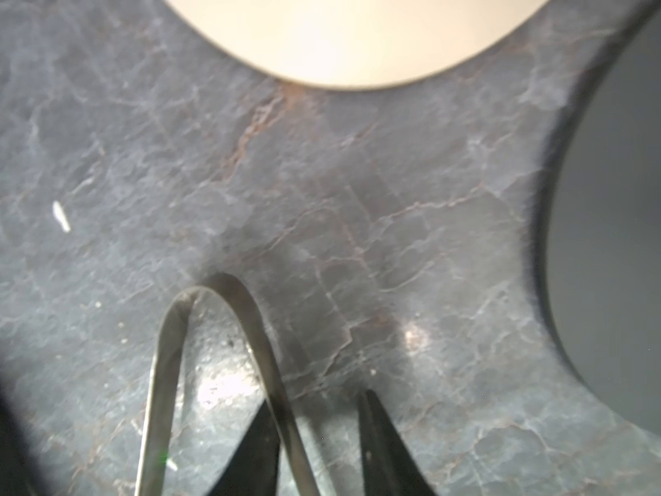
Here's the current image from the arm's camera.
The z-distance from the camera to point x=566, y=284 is 8.4 cm.
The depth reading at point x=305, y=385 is 9.5 cm.
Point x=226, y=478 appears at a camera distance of 6.0 cm.
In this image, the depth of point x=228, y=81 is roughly 7.7 cm.
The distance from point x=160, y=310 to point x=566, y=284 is 12.6 cm.
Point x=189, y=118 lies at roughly 7.8 cm from the camera.
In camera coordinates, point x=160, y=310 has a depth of 9.0 cm.
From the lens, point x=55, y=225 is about 8.4 cm away.
